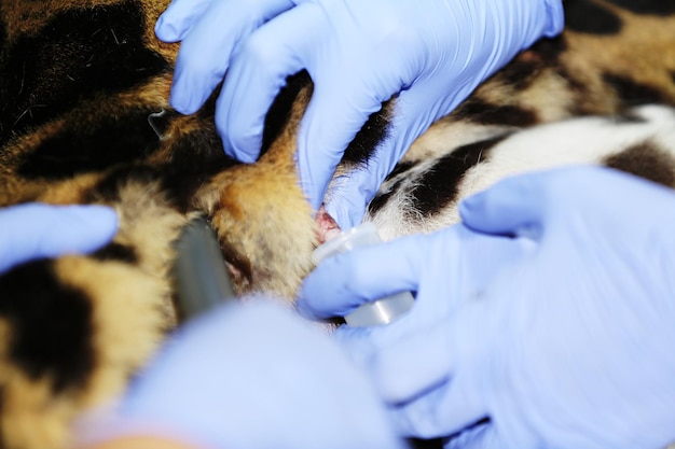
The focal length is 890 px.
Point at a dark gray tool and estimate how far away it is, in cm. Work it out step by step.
Location: (200, 270)
Endpoints: (197, 218), (202, 311)
Apparent size = sqrt((202 - 197)^2 + (311 - 218)^2) = 93 px
Actual size ≈ 4.8 cm
Distance from the camera = focal length * actual size / apparent size = 890 * 4.8 / 93 = 45.9 cm
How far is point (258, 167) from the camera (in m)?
0.51
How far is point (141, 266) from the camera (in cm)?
45.2
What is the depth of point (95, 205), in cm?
46.8
